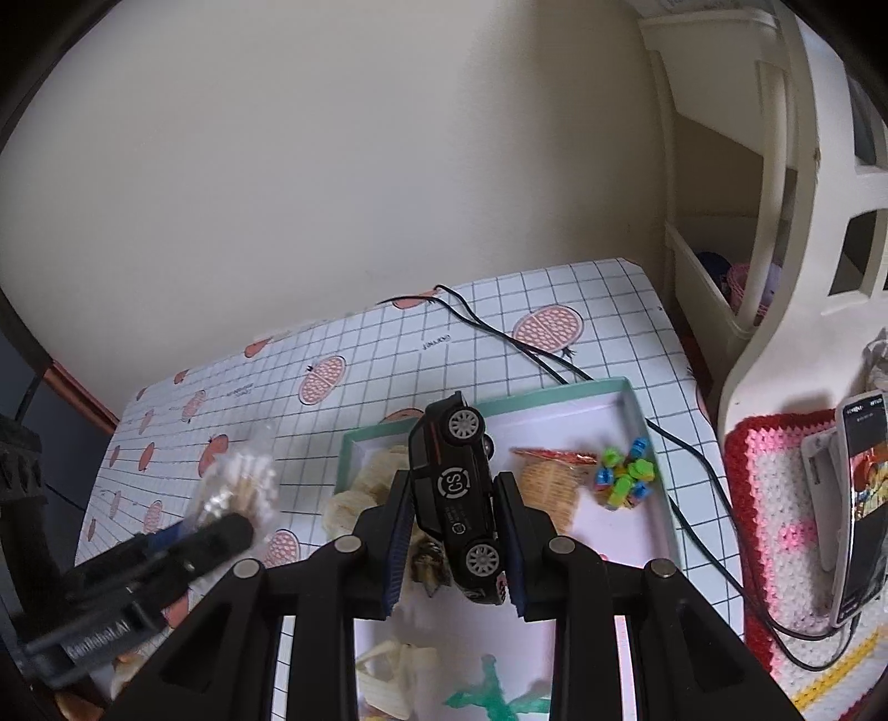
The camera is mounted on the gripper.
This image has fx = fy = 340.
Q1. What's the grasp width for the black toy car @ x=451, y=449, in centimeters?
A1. 2.4 cm

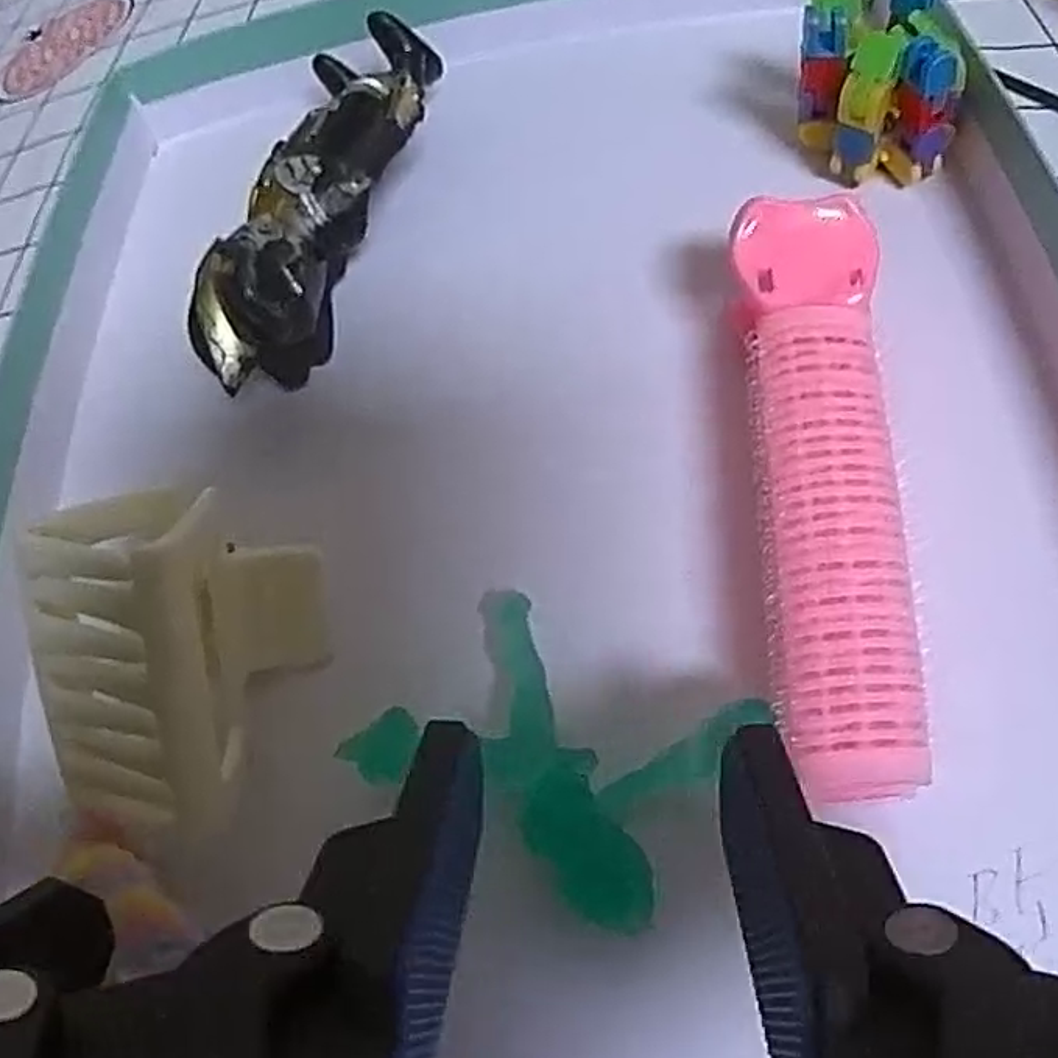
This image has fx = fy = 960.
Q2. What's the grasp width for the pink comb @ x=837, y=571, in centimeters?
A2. 2.2 cm

